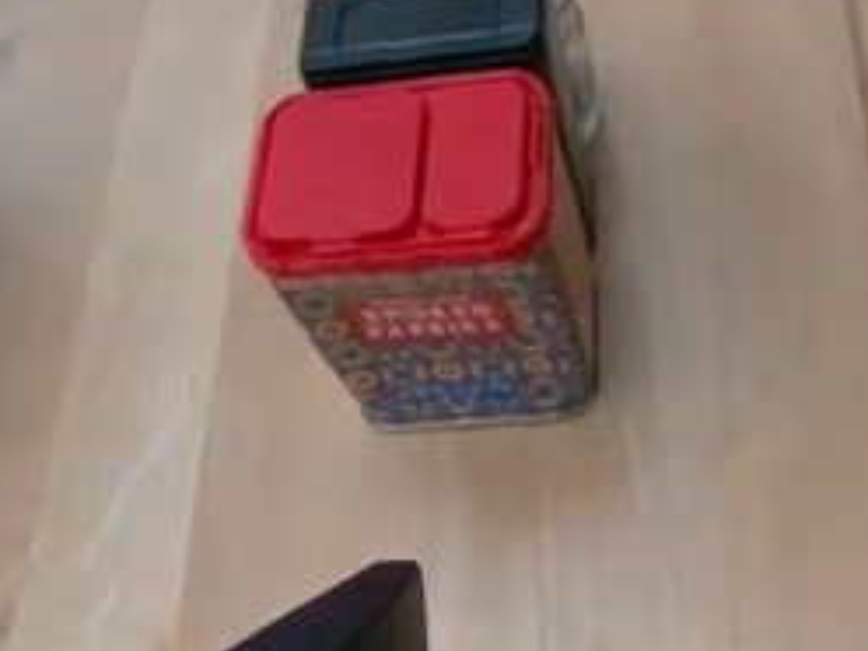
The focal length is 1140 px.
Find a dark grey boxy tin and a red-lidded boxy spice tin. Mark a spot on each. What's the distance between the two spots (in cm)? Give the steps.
Dark grey boxy tin: at (428, 19), depth: about 25.4 cm
Red-lidded boxy spice tin: at (425, 250), depth: about 23.1 cm
Difference across the image: about 5.6 cm
Depth difference = 25.4 - 23.1 = 2.3 cm
Straight-line distance = sqrt(difference across the image^2 + depth difference^2) = sqrt(5.6^2 + 2.3^2) = 6.1 cm
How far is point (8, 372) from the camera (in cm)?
32.9
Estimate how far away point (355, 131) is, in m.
0.243
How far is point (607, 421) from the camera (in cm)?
29.4
